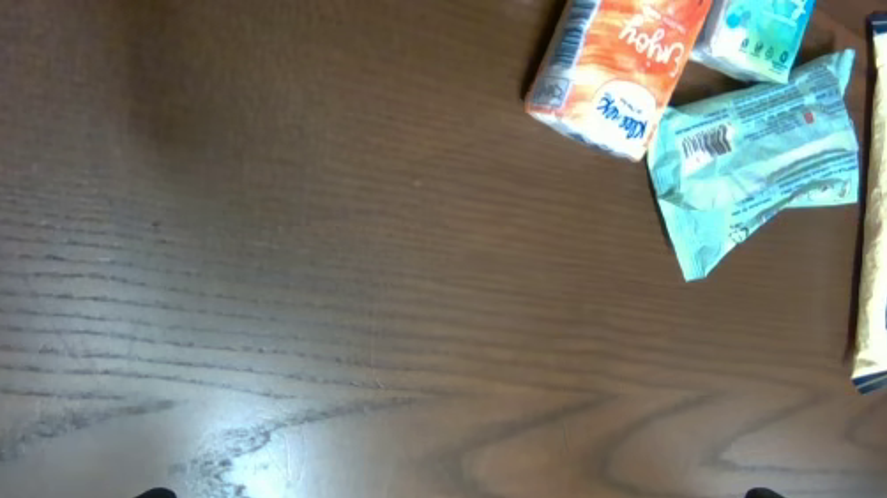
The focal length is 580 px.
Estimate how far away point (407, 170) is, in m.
0.234
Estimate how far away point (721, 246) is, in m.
0.275
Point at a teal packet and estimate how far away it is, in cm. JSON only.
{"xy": [753, 152], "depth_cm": 26.4}
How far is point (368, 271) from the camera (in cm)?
24.2
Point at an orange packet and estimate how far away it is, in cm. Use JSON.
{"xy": [619, 50], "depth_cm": 21.9}
